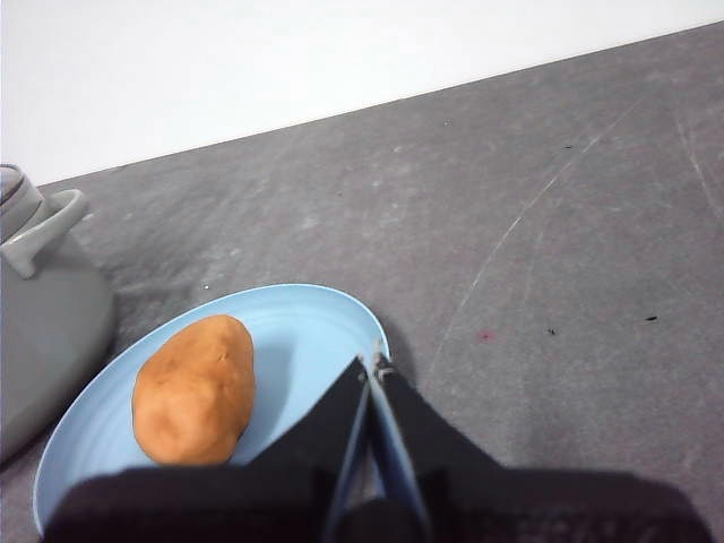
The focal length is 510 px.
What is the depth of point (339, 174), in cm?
56.9
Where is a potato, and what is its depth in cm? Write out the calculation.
Location: (192, 402)
Edges: (134, 389), (253, 389)
Size in the image = 253 - 134 = 119 px
True size ≈ 5.9 cm
Distance from the camera = focal length * true size / size in the image = 510 * 5.9 / 119 = 25.3 cm
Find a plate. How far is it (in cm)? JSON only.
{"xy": [310, 328], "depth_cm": 34.4}
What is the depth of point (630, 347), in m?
0.266
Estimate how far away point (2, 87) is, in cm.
80.0
